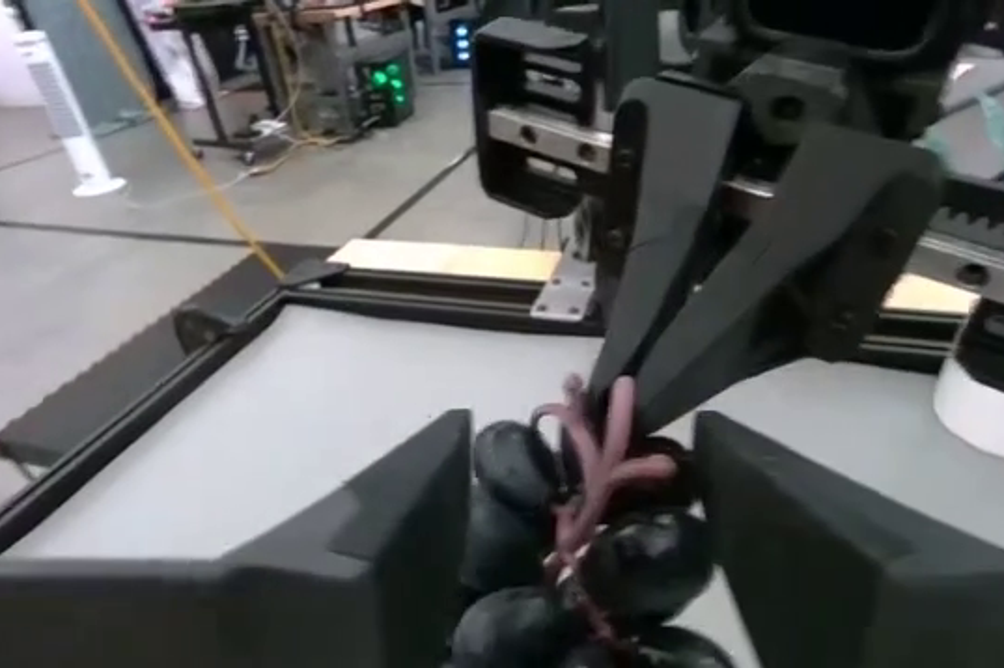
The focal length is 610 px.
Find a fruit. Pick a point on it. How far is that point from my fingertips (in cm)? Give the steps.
Where the fingertips would meet: at (581, 447), depth ≈ 11.0 cm
Fruit: at (642, 571), depth ≈ 9.9 cm
Ahead = object depth − fingertip depth = 9.9 − 11.0 = -1.1 cm
Right of the fingertips ≈ 0.9 cm
Down from the fingertips ≈ 1.9 cm
Distance = √(ahead² + right² + down²) = √((-1.1)² + 0.9² + 1.9²) = 2.4 cm
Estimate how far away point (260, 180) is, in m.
3.77
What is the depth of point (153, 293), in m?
2.60
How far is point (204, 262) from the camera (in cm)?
282.2
